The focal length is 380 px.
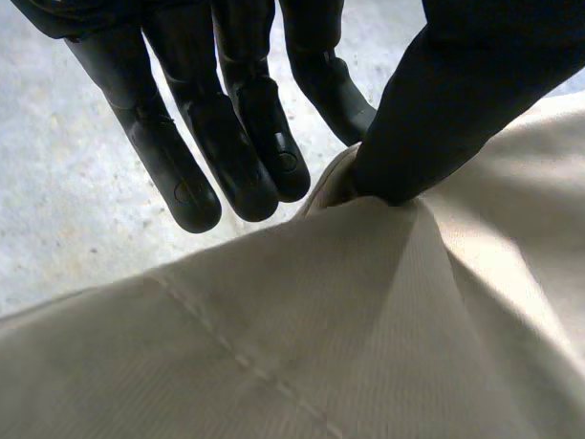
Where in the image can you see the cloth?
(325, 356)

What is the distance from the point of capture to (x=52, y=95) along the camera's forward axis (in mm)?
781

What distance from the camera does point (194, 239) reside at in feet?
2.360

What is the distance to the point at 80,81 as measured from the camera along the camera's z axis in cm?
80.5

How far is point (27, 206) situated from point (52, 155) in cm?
11.1

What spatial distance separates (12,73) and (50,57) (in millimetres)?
79

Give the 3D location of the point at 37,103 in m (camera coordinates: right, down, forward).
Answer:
(-0.520, -0.237, 0.769)

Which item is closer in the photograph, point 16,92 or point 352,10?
point 16,92

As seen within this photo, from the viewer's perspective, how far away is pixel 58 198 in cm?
70.4

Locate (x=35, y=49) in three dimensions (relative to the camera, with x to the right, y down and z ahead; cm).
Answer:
(-55.4, -36.8, 81.5)

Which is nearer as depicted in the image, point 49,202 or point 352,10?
point 49,202

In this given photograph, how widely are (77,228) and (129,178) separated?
0.132 meters

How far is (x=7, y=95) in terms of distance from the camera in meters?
0.764

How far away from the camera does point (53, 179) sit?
0.715m

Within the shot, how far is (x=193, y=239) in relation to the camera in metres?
0.719

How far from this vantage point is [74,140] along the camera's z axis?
2.468 feet

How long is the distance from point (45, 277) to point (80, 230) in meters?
0.099
